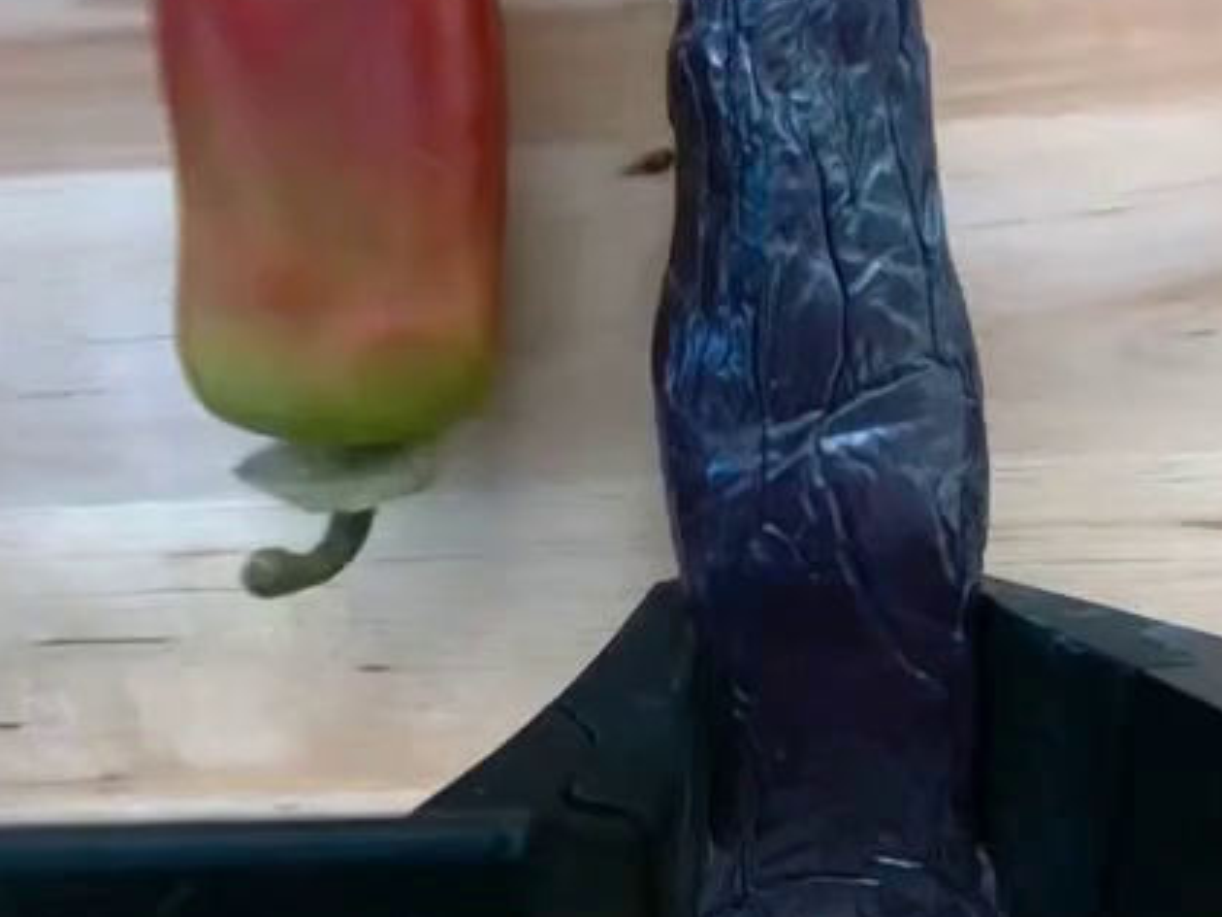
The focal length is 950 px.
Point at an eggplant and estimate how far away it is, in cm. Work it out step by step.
Location: (816, 368)
Edge pixels: (665, 468), (984, 447)
Size in pixels = √((984 − 665)² + (468 − 447)²) = 320 px
True size ≈ 2.9 cm
Distance = focal length × true size / size in pixels = 950 × 2.9 / 320 = 8.6 cm
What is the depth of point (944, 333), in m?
0.09
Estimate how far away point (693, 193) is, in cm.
8.7
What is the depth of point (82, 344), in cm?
12.7
